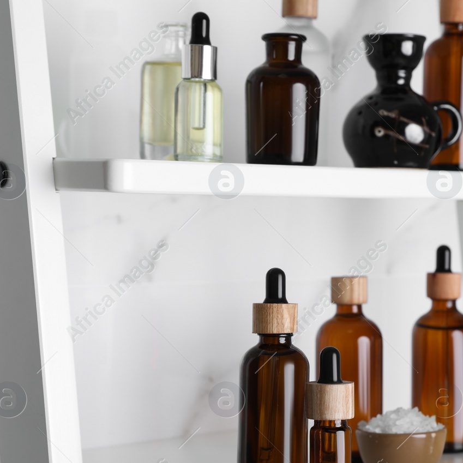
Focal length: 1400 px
**Question:** Does the gap between the lens and the black ceramic jug exceed 22 in?
**Answer:** yes

**Question:** depth of the white wooden shelf located at (248, 175)
In inches, please. Tell me briefly.
**Answer:** About 37.0 in from the camera.

**Question:** What's the range from the camera to the small bottle with silver cap located at (199, 97)? In inches, please. Answer in a sentence.
**Answer:** The small bottle with silver cap located at (199, 97) sits about 38.8 in away.

**Question:** Can you tell me which is farther away, the amber glass dropper bottle located at (273, 392) or the point at (234, 321)? Answer in a sentence.
**Answer:** It's the point at (234, 321).

**Question:** Give me the depth of the beige ceramic bowl. In inches, please. Answer in a sentence.
**Answer:** The depth is 40.5 in.

**Question:** How far away from the viewer does the point at (278, 62) sit? In inches, please. Answer in a sentence.
**Answer:** It's 40.7 in away.

